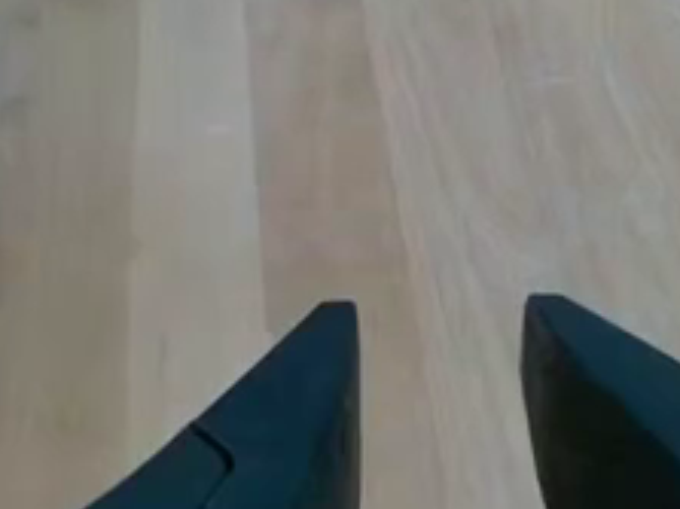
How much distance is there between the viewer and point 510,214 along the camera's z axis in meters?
0.326

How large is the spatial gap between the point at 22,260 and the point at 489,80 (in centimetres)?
18.1

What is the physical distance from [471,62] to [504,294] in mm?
99

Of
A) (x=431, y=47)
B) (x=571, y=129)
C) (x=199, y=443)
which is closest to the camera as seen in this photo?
(x=199, y=443)

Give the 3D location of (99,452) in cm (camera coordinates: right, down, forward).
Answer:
(-7.4, 6.0, 31.1)

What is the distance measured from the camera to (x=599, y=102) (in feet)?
1.124

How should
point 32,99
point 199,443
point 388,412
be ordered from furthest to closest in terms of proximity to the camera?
1. point 32,99
2. point 388,412
3. point 199,443

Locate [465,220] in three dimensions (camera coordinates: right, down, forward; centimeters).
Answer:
(4.1, -1.2, 32.8)

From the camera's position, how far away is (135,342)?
329mm

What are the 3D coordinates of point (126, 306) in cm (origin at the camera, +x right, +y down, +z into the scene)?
(-7.2, 1.7, 33.7)

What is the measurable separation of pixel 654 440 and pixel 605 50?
304 mm

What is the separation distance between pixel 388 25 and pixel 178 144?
0.094 m

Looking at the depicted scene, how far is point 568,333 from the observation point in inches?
3.75

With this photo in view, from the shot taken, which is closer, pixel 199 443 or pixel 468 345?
pixel 199 443

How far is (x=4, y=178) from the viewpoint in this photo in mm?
382

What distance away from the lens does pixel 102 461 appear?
12.14 inches

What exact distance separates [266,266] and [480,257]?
0.071 m

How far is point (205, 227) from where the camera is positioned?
1.144 feet

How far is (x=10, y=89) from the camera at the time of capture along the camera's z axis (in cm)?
40.7

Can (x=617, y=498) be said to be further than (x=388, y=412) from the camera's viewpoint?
No

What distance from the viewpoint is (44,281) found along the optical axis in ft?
1.148

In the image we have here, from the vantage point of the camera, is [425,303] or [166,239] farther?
[166,239]

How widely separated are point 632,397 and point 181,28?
355 mm
